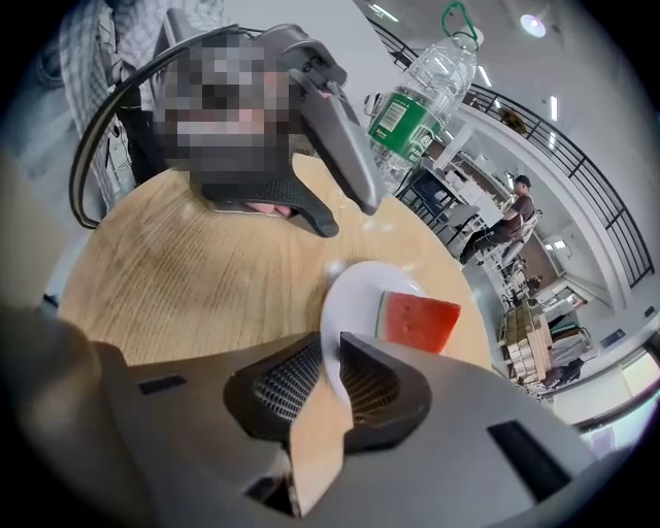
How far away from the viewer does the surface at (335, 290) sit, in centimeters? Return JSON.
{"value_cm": 12}
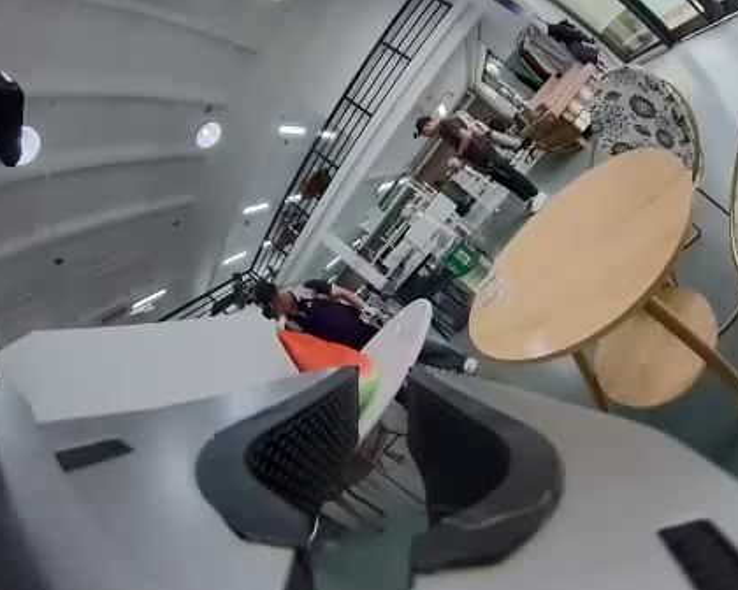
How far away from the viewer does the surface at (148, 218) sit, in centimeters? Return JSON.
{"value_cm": 477}
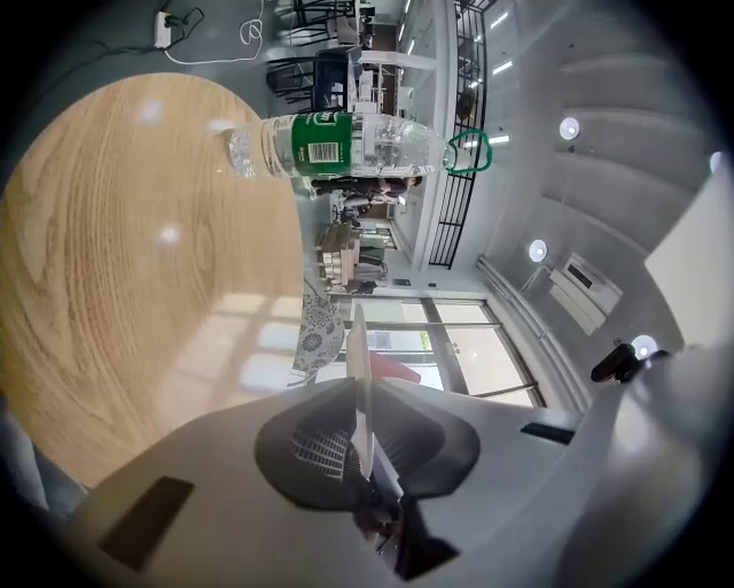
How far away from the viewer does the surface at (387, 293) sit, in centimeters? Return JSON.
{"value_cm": 398}
